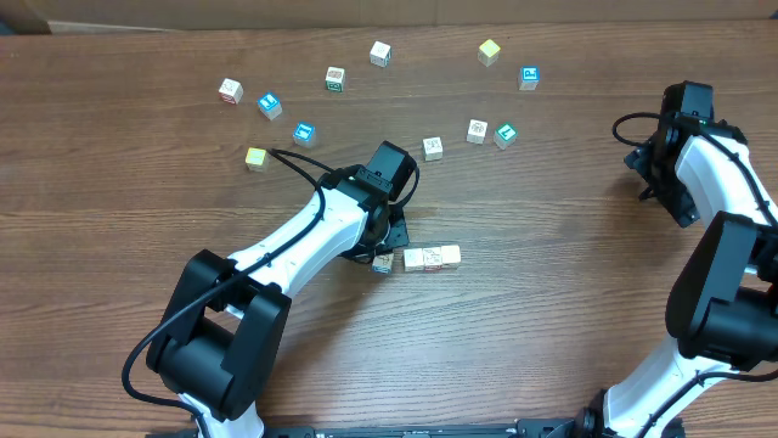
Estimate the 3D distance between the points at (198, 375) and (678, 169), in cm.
56.4
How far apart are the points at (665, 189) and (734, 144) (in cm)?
18.3
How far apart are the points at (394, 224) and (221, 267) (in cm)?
37.2
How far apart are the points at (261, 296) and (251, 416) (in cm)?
24.2
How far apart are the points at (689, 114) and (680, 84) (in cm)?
5.4
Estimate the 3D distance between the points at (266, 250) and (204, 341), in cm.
9.4
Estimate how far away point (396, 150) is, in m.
0.703
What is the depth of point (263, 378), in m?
0.499
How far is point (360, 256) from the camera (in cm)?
80.0
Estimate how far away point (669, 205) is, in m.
0.817
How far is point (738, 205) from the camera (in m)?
0.512
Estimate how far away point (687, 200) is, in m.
0.808
